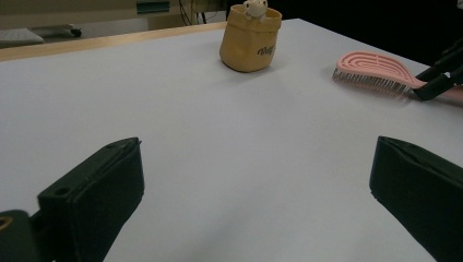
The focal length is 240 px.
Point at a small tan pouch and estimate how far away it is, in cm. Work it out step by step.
Position in the image: (249, 35)
Edges: (242, 71), (254, 17)
Span in the image = sqrt((254 - 242)**2 + (71 - 17)**2) = 55 px
Real span ~ 7.2 cm
Depth = focal length * real span / span in the image = 240 * 7.2 / 55 = 31.4 cm
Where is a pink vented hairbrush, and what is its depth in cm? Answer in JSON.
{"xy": [368, 70], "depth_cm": 35.9}
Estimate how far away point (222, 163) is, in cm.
20.9
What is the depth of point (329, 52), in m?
0.47
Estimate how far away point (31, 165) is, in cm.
18.0
